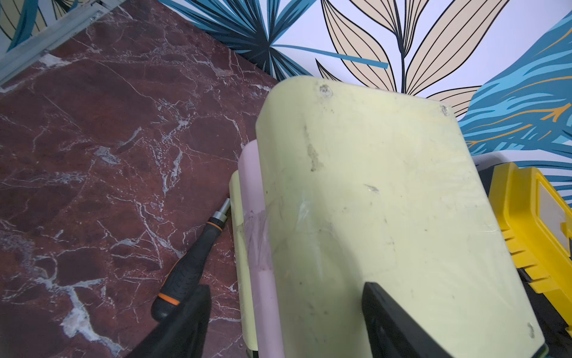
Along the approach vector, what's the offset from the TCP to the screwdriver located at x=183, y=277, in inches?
Around 3.9in to go.

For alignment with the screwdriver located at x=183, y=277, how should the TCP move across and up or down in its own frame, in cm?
It's 12.0cm left and 11.6cm down.

